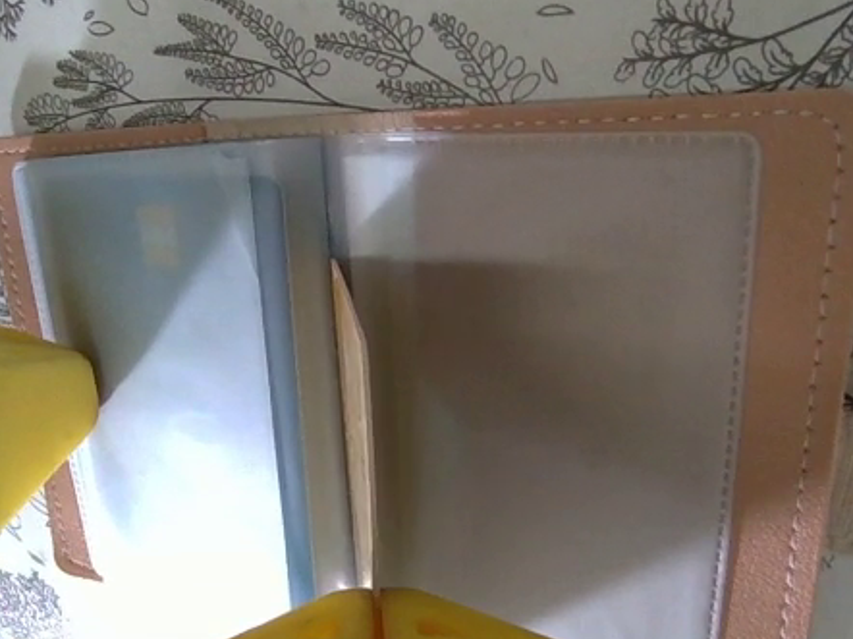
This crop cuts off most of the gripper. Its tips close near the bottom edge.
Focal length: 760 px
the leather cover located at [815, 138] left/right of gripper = right
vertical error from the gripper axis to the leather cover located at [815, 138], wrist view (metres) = up 0.06
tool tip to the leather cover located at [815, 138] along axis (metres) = 0.02
